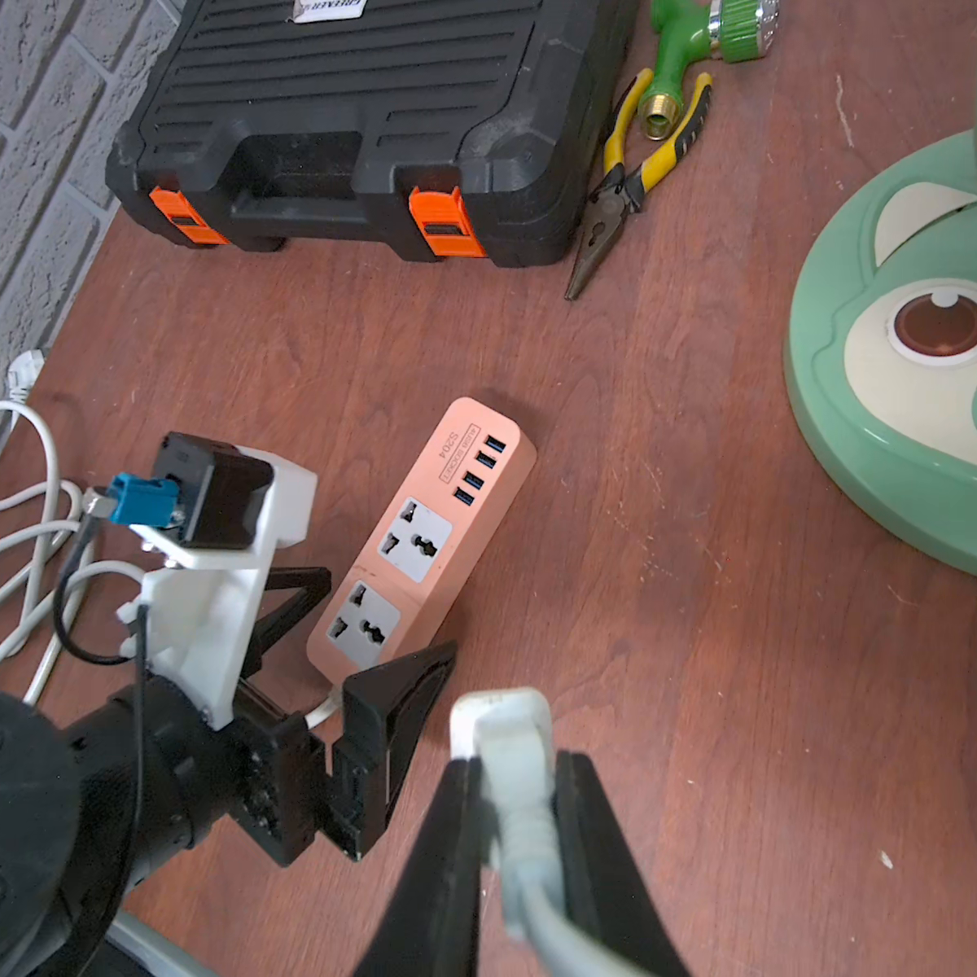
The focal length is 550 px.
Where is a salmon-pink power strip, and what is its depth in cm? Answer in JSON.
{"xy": [387, 608], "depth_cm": 28.9}
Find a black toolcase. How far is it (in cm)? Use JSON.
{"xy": [295, 130], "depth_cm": 37.0}
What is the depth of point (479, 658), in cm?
30.0
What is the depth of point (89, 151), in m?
0.55
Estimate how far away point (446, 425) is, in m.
0.32
